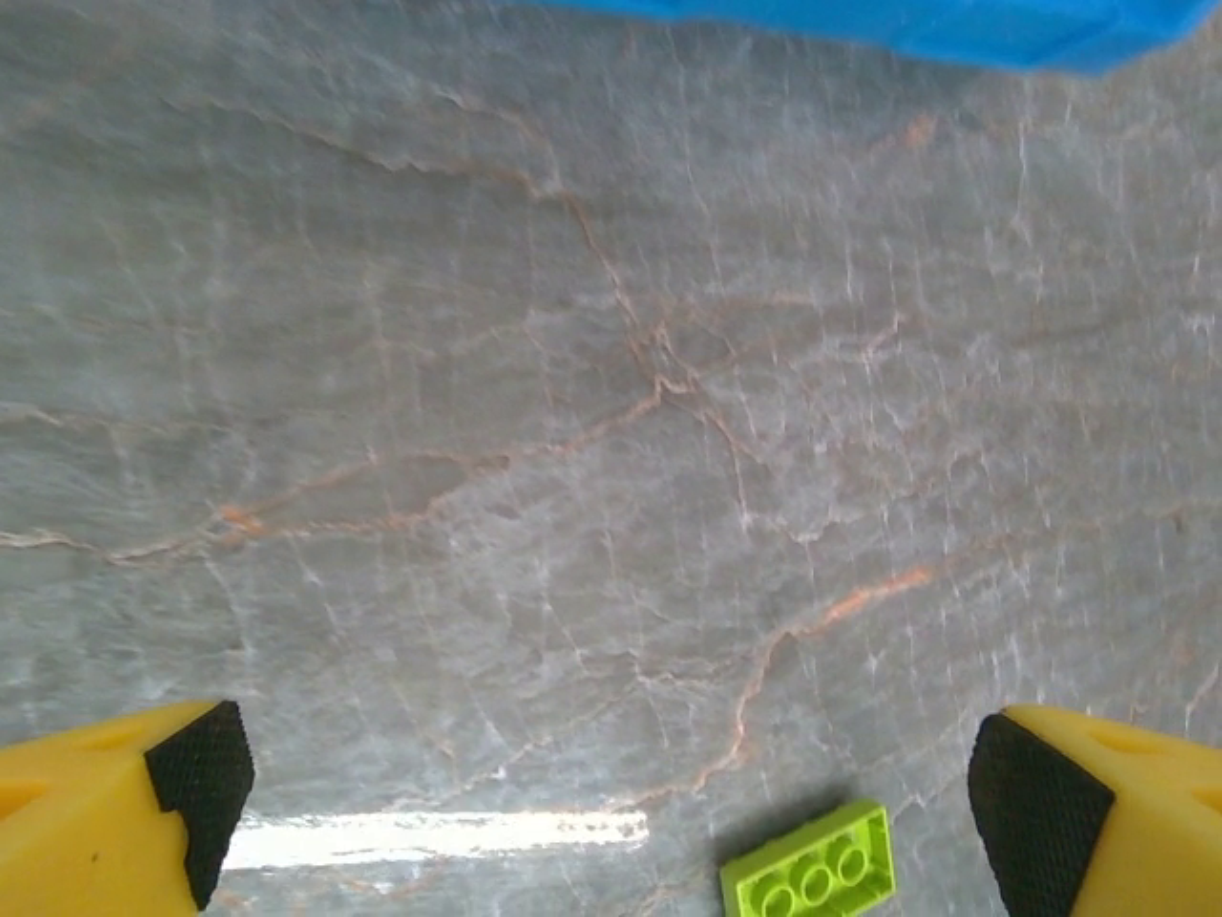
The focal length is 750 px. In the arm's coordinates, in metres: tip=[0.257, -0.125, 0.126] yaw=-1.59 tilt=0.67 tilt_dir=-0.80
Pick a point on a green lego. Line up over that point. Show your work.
Green lego: at (810, 881)
Going straight down, the gripper lands at: (399, 600)
Error right in the image ≈ 0.133 m
Error up in the image ≈ -0.107 m
Image right, in the arm's axes = (cos(yaw), sin(yaw)) = (cos(-1.59), sin(-1.59)) = (-0.019, -1.000)
Image up, in the arm's axes = (-sin(yaw), cos(yaw)) = (1.000, -0.019)
Move = error right × image right + error up × image up = 0.133 × (-0.019, -1.000) + (-0.107) × (1.000, -0.019) = (-0.110, -0.131) m
New position = tip + move = (0.257, -0.125) + (-0.110, -0.131) = (0.147, -0.256) m
Length of the move = √((-0.110)² + (-0.131)²) = 0.171 m
Lined up before the move (within 0.02 m)? 0.171 ≥ 0.02, so no
